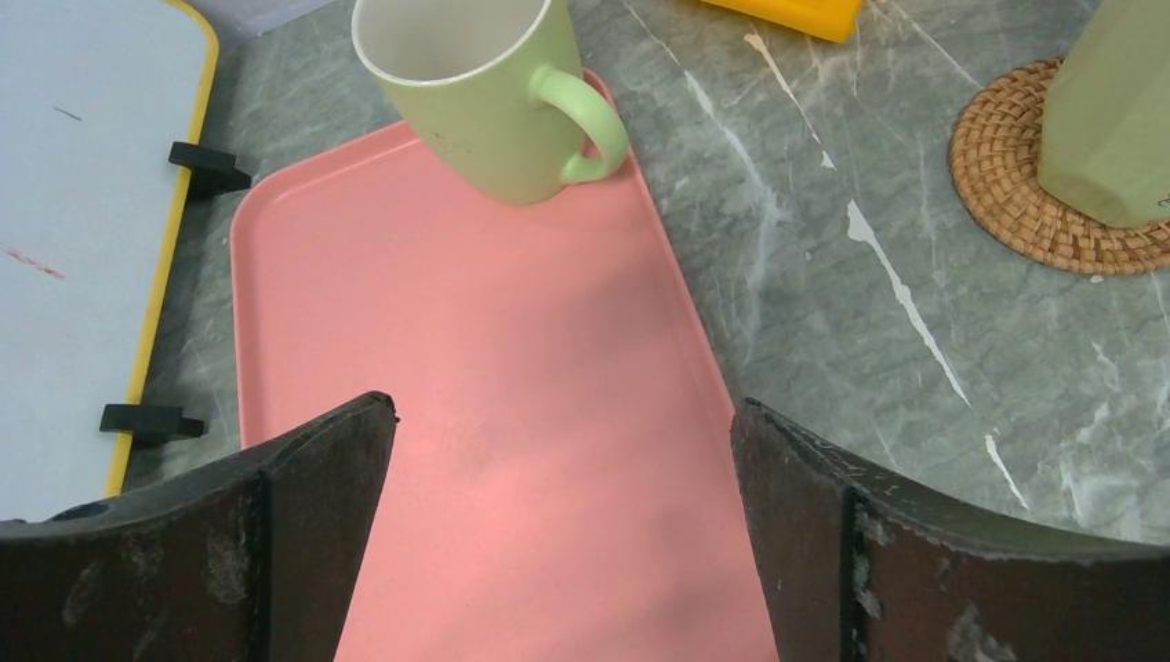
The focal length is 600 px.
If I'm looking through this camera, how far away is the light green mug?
21.4 cm
